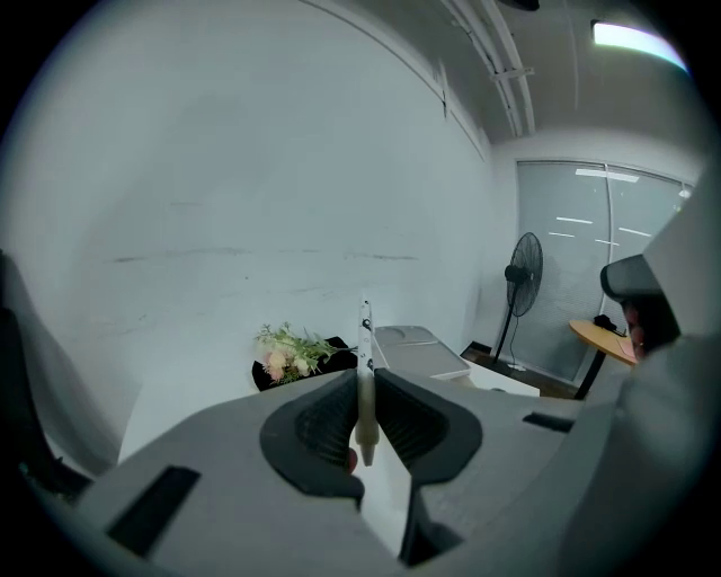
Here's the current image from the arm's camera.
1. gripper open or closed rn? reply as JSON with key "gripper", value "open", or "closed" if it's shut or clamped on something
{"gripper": "closed"}
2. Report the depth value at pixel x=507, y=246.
62.1 in
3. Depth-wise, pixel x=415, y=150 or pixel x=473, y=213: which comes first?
pixel x=415, y=150
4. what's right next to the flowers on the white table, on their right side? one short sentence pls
A flat grey tray-like object is to the right of the flowers, just past the pen.
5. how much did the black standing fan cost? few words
Can't tell from a photo.
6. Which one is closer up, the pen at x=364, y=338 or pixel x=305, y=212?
the pen at x=364, y=338
